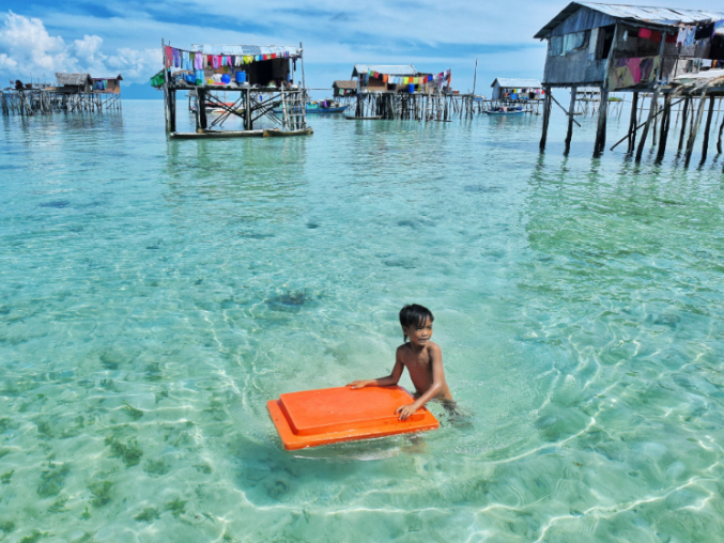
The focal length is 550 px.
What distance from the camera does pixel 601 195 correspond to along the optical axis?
15.7 metres

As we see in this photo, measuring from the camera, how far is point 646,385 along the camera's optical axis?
548cm

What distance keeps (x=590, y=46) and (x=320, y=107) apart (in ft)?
181

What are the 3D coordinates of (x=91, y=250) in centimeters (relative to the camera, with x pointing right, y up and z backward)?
(-474, 37, -911)

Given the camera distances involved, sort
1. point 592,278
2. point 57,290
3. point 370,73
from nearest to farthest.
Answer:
1. point 57,290
2. point 592,278
3. point 370,73

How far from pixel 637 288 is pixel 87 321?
7.35 m

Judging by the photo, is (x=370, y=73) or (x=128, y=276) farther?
(x=370, y=73)

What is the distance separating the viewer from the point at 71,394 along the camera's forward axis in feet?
15.7

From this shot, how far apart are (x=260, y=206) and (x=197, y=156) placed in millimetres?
12542

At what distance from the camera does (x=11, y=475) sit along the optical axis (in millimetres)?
3713

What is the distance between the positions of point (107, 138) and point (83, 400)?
32872 millimetres

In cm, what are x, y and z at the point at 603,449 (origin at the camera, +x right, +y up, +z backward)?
(186, -139, -451)

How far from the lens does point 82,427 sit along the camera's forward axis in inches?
171

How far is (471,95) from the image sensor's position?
62.1 metres

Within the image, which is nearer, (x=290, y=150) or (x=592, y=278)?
(x=592, y=278)

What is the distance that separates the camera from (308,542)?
3.43m

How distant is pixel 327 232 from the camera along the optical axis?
1098cm

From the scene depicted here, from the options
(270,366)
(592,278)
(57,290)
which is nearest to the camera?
(270,366)

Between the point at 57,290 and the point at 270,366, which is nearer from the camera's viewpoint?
the point at 270,366

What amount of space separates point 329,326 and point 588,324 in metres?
3.07

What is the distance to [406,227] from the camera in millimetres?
11541

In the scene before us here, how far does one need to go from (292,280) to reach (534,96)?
72691 millimetres

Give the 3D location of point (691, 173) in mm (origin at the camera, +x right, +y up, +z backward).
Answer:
(11232, 3378, -20324)
